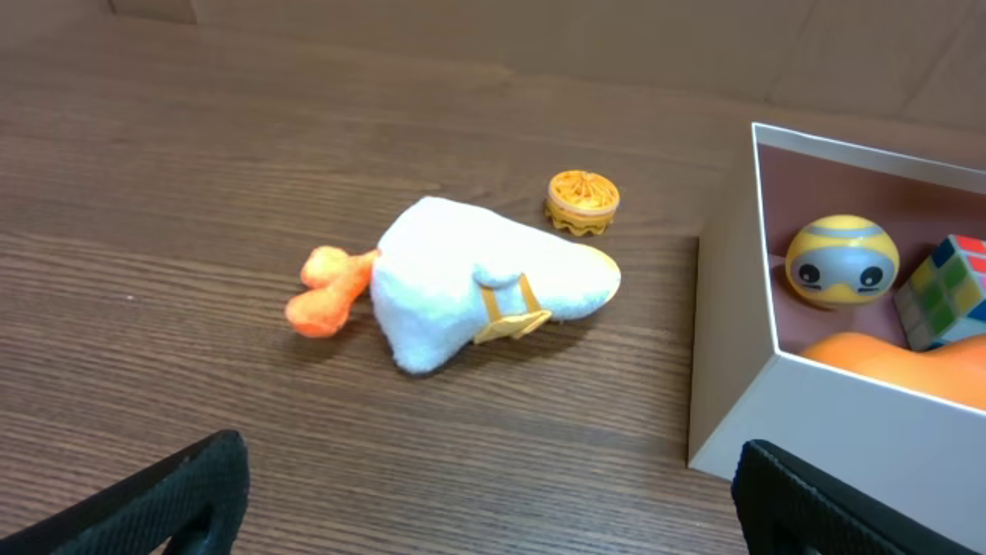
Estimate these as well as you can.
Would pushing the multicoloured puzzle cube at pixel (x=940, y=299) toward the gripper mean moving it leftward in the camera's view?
yes

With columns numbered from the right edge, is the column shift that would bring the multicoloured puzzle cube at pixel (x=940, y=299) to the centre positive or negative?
positive

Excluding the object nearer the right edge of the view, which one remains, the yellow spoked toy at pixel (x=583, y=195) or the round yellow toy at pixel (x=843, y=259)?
the yellow spoked toy

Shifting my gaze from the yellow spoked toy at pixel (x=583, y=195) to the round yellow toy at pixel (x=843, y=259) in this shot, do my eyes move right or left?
right

